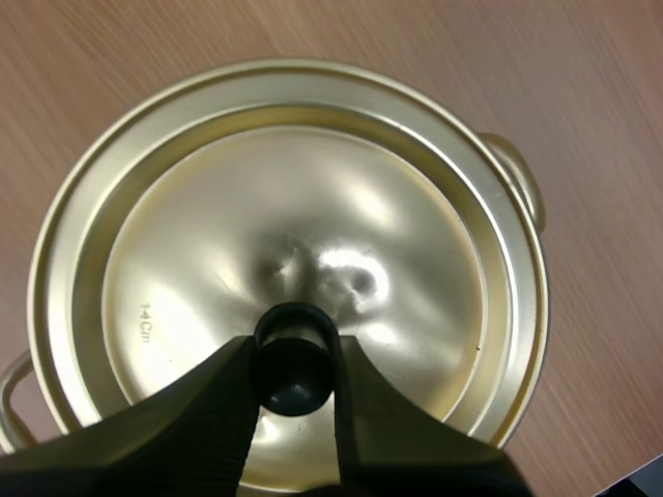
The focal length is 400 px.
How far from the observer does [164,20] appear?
218 mm

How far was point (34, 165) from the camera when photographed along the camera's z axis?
22.3 centimetres

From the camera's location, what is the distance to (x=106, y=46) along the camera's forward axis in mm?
218

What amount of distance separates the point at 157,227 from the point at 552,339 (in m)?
0.23

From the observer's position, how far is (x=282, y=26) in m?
0.22

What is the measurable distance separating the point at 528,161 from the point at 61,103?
10.43 inches

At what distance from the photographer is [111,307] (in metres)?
0.14

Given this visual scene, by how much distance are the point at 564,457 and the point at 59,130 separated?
0.36m

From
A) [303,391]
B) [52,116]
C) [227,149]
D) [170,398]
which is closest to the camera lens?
[170,398]

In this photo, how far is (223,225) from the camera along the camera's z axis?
0.463ft

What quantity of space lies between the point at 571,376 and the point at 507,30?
20.8 cm

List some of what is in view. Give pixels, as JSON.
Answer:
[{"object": "lid", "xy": [312, 229]}]

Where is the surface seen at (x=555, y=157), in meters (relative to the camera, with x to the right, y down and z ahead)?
(0.126, -0.052, 0.232)

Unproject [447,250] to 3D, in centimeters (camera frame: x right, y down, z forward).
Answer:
(3.8, 0.1, 14.4)

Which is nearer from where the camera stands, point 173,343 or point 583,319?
point 173,343

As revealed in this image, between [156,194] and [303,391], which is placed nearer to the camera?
[303,391]

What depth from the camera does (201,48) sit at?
220mm

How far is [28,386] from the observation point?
0.24 metres
